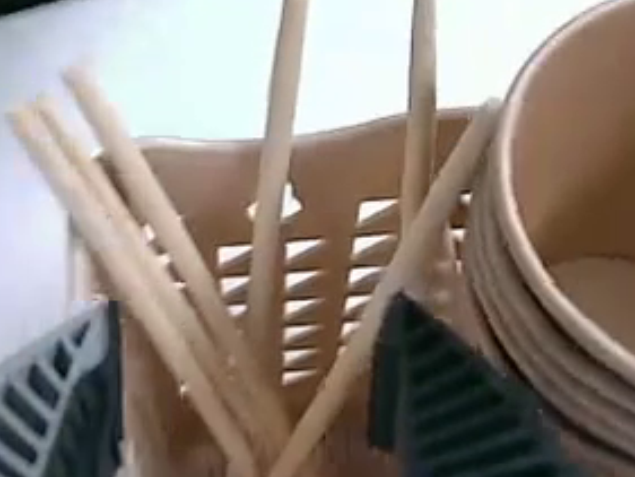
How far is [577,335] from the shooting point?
157mm

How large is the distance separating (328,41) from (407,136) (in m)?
0.20

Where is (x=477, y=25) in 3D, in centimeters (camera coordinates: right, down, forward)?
(6.4, -8.5, 41.4)

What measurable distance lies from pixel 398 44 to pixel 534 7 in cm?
5.7

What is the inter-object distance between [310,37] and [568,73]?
0.23 metres

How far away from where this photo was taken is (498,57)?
16.03 inches

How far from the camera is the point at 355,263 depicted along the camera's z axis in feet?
0.83

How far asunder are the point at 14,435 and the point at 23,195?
0.29 m

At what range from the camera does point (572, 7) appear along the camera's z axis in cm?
41.9

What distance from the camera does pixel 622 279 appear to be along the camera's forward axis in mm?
242

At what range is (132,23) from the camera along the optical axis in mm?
412

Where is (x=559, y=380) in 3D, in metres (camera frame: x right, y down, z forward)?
(0.037, 0.022, 0.169)

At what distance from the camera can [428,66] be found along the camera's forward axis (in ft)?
0.69

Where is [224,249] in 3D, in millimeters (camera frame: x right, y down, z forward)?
(-22, 3, 248)

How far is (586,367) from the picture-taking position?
16.1 cm

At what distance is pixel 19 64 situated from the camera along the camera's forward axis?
0.40 meters
